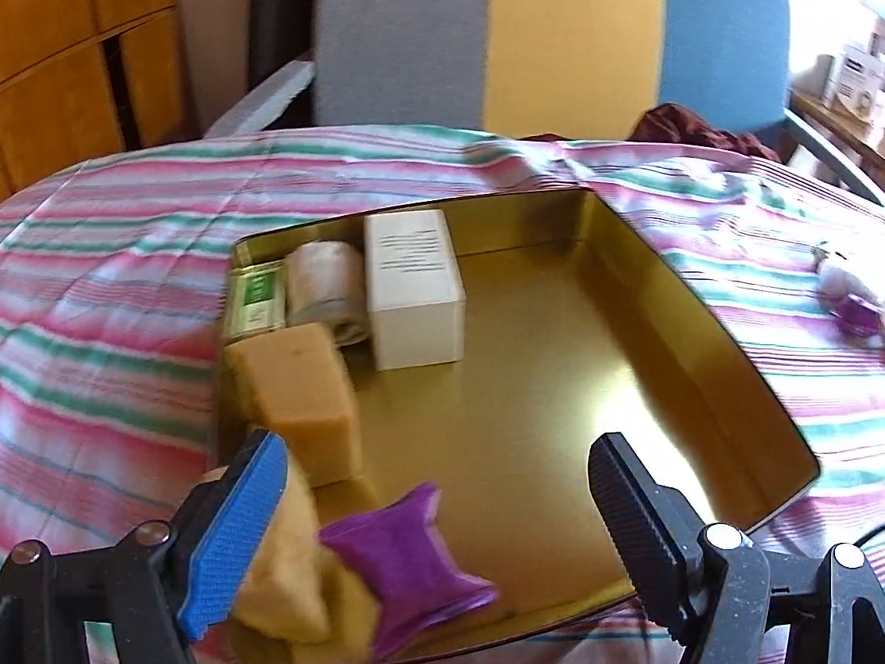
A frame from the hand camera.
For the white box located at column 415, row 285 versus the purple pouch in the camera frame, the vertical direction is up.
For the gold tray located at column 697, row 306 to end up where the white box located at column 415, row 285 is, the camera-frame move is 17 centimeters left, 1 centimeter up and 1 centimeter forward.
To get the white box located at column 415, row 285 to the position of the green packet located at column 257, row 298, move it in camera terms 10 centimeters left, 1 centimeter down and 2 centimeters forward.
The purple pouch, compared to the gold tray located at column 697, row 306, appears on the left side in the image.
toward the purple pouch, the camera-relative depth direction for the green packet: closer
